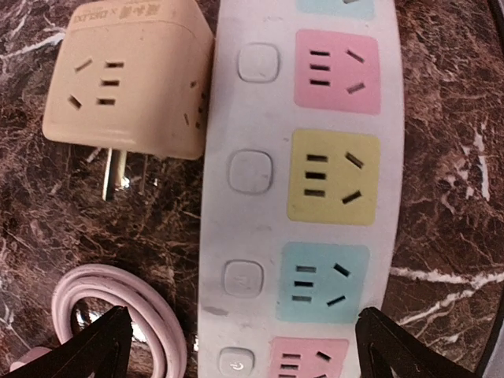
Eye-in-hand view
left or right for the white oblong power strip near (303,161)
Right
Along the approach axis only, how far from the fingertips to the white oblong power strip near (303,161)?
2.8 cm
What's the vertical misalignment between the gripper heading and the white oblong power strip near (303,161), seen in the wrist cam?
5.6 cm up
